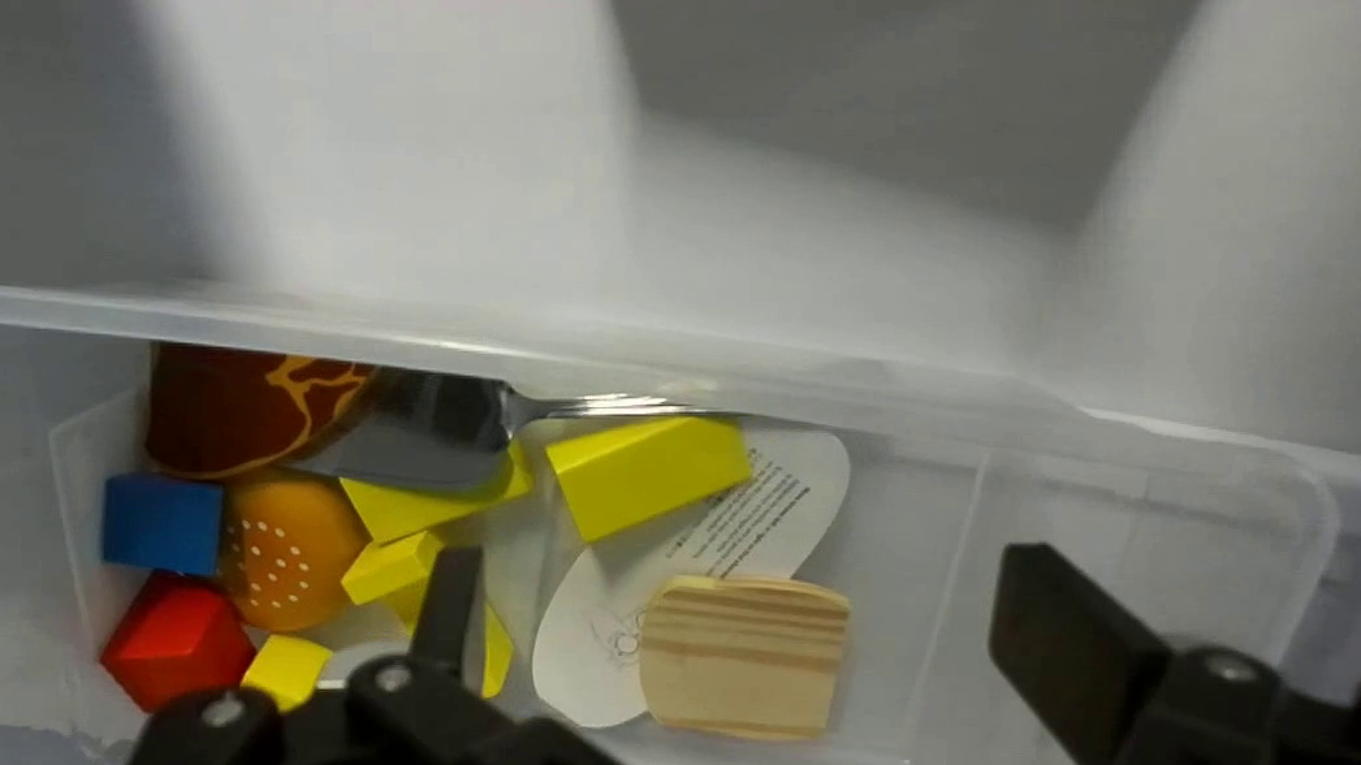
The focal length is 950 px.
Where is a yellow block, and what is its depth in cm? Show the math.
Position in the image: (640, 469)
Edges: (563, 496), (737, 429)
Span in the image = sqrt((737 - 563)^2 + (496 - 429)^2) = 186 px
Actual span ≈ 5.7 cm
Distance = focal length * actual span / span in the image = 950 * 5.7 / 186 = 29.1 cm
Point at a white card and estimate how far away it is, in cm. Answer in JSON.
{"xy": [744, 534], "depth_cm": 31.6}
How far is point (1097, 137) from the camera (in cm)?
27.1
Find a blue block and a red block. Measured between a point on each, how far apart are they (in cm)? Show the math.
Blue block: at (160, 508), depth ≈ 30.2 cm
Red block: at (177, 651), depth ≈ 30.7 cm
Gap across the image ≈ 4.6 cm
Depth gap = 30.7 - 30.2 = 0.5 cm
Distance = sqrt(gap across the image^2 + depth gap^2) = sqrt(4.6^2 + 0.5^2) = 4.6 cm
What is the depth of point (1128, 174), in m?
0.27
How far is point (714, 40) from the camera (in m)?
0.27
